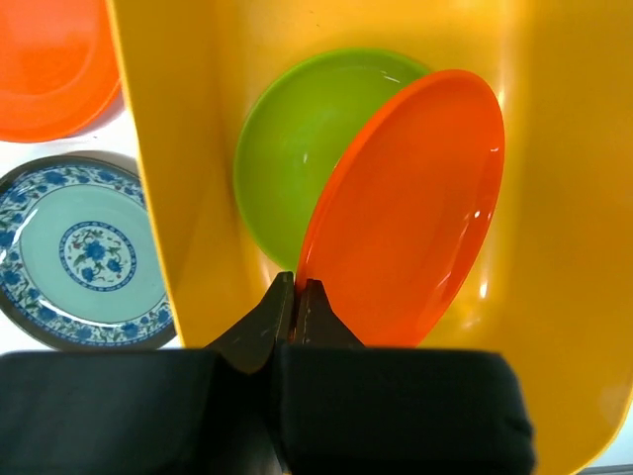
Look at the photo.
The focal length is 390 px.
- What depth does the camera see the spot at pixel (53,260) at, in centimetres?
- about 27.4 centimetres
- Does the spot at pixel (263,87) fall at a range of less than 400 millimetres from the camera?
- yes
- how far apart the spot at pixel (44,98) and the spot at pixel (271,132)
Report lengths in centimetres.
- about 14.0 centimetres
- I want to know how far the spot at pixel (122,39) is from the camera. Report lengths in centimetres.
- about 13.0 centimetres
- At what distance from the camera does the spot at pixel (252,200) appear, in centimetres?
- about 24.8 centimetres
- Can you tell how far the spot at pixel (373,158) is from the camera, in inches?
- about 5.9 inches
